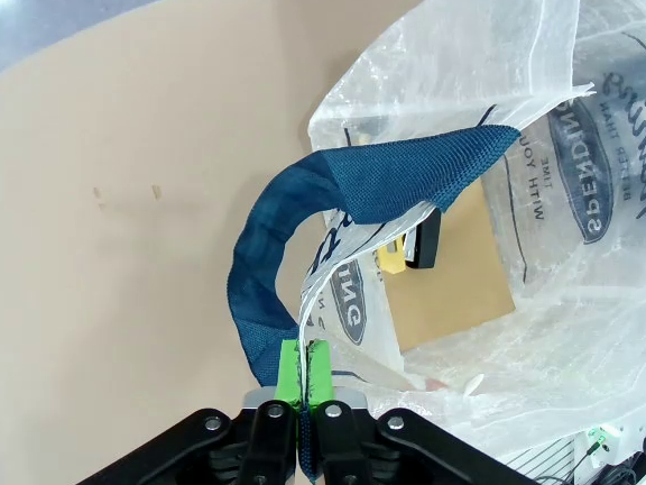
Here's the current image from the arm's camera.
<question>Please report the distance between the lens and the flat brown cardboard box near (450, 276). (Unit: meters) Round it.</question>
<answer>0.40 m</answer>
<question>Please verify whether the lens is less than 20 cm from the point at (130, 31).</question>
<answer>nope</answer>
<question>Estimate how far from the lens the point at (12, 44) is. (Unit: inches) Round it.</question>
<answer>39 in</answer>
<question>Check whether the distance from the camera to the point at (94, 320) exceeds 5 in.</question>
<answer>yep</answer>
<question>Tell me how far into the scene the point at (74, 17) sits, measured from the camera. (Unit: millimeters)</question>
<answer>1039 mm</answer>
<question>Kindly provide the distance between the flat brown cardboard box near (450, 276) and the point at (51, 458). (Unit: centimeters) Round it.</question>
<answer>48 cm</answer>
